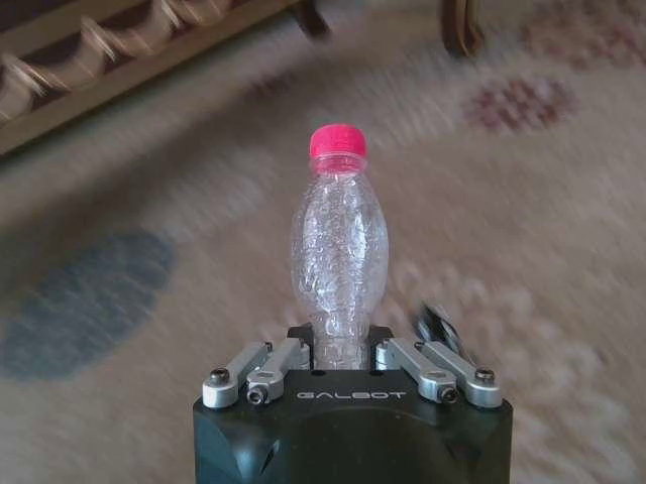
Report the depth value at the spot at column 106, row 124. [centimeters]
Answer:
151.7 centimeters
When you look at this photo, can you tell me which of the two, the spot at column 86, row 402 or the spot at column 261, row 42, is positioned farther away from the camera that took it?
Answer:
the spot at column 261, row 42
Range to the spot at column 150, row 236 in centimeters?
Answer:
84.7 centimeters
